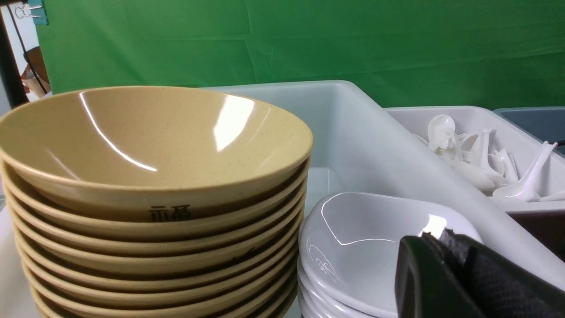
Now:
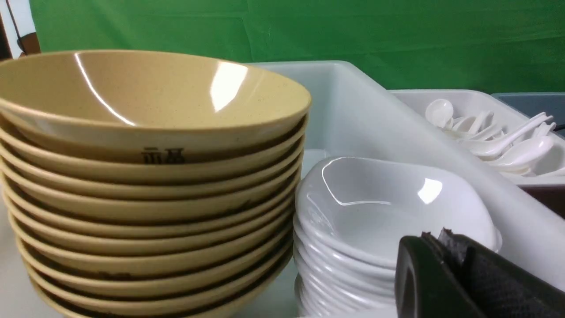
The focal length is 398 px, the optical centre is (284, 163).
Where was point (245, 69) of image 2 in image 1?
[252, 103]
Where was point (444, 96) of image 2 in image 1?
[446, 112]
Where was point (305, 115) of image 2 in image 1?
[307, 158]
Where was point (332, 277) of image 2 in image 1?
out of view
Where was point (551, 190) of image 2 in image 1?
[551, 216]
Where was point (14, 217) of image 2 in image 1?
[29, 270]
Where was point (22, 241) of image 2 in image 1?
[37, 292]
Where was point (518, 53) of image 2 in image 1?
[520, 68]
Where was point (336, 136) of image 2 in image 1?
[339, 156]
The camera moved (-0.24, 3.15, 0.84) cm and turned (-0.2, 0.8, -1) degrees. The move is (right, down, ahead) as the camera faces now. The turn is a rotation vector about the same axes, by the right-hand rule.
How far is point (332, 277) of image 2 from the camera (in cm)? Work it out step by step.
In image 1: out of view, so can't triangulate
Estimated depth ≈ 24.3 cm
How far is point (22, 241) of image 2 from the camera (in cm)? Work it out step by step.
In image 1: (37, 292)
Lens distortion: small
Corrected for the turn = (37, 292) rotated by (0.2, -0.8, 1) degrees = (27, 287)
Disparity in y = 287 - 241 = 46 px
Pixels from centre = 287 - 163 = 124 px
Depth = (focal length × move down - pixels from centre × move ahead) / disparity = (398 × 3.15 - 124 × 0.84) / 46 = (1253.7 - 104.16) / 46 = 1149.54 / 46 = 25.0 cm
